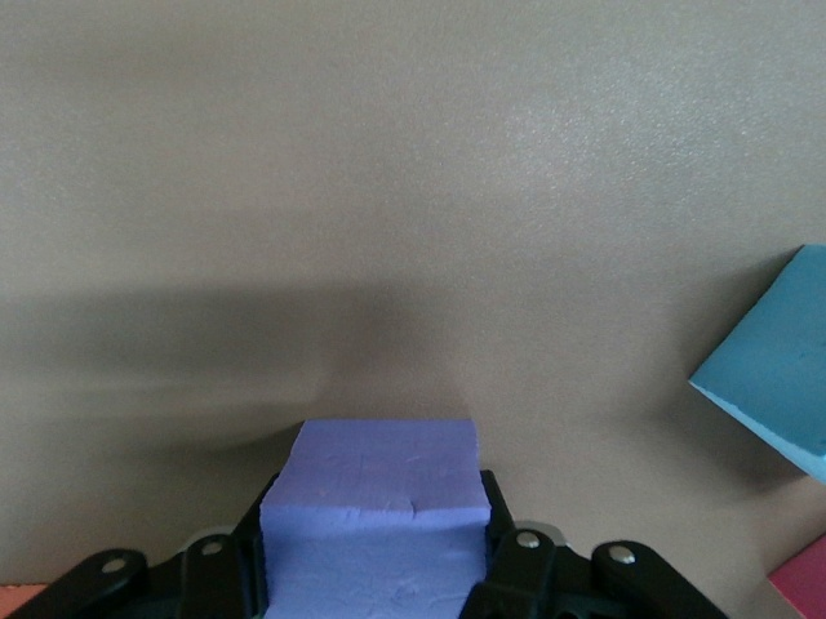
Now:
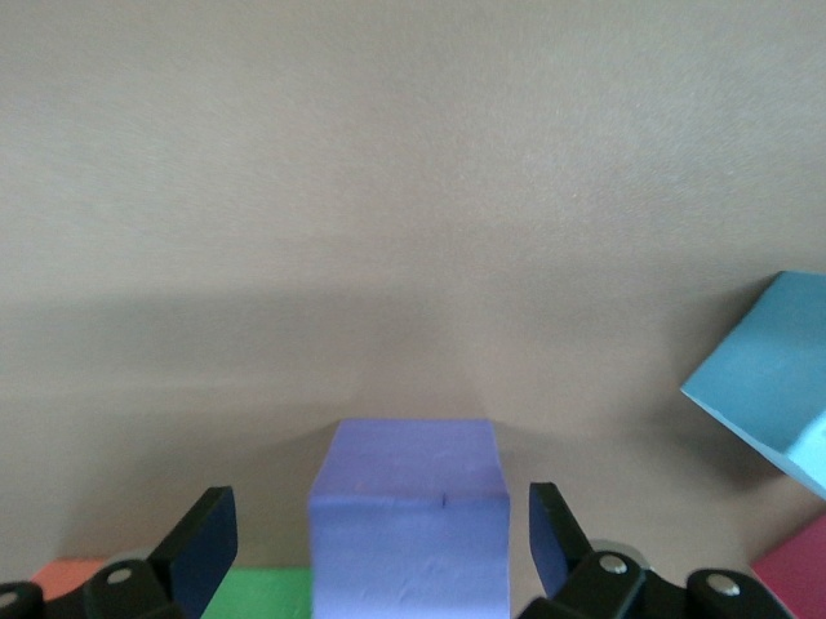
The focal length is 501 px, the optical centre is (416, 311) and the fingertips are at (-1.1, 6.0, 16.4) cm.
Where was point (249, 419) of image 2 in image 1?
[201, 422]
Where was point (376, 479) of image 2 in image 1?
[340, 486]
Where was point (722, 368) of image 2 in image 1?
[735, 356]
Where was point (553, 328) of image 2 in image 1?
[544, 314]
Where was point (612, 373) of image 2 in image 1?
[611, 364]
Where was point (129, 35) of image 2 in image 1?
out of view
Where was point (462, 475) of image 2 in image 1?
[436, 482]
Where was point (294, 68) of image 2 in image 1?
[242, 18]
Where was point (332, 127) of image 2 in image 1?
[287, 86]
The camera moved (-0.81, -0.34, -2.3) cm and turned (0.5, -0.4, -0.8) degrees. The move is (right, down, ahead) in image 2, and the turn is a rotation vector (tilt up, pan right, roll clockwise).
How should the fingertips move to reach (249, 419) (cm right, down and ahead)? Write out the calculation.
Same point in image 1: (201, 422)
Lens distortion: small
Without the rotation = (201, 422) rotated by (-0.5, 0.4, 0.8) degrees = (203, 423)
Disparity in x = 203 - 249 = -46 px
Pixels from centre = 203 - 416 = -213 px
Depth = (focal length * move right - pixels from centre * move ahead) / disparity = (501 * (-0.81) - (-213) * (-2.3)) / (-46) = (-405.81 - 489.9) / (-46) = -895.71 / (-46) = 19.5 cm
Right of the camera = (x - centre x) * depth / focal length = (249 - 416) * 19.5 / 501 = -6.5 cm
Down from the camera = (y - centre y) * depth / focal length = (419 - 311) * 19.5 / 501 = 4.2 cm
Offset = (right, down, depth) - fingertips = (-6.5, 4.2, 19.5) - (-1.1, 6.0, 16.4) = (-5.4, -1.8, 3.1) cm
Would the fingertips close on that exact spot? no
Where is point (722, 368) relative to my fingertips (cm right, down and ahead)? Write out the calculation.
Same point in image 1: (735, 356)
Lens distortion: small
Without the rotation = (735, 356) rotated by (-0.5, 0.4, 0.8) degrees = (740, 365)
Disparity in x = 740 - 722 = 18 px
Pixels from centre = 740 - 416 = 324 px
Depth = (focal length * move right - pixels from centre * move ahead) / disparity = (501 * (-0.81) - 324 * (-2.3)) / 18 = (-405.81 - (-745.2)) / 18 = 339.39 / 18 = 18.9 cm
Right of the camera = (x - centre x) * depth / focal length = (722 - 416) * 18.9 / 501 = 11.5 cm
Down from the camera = (y - centre y) * depth / focal length = (368 - 311) * 18.9 / 501 = 2.2 cm
Offset = (right, down, depth) - fingertips = (11.5, 2.2, 18.9) - (-1.1, 6.0, 16.4) = (12.6, -3.8, 2.5) cm
Would the fingertips close on that exact spot? no
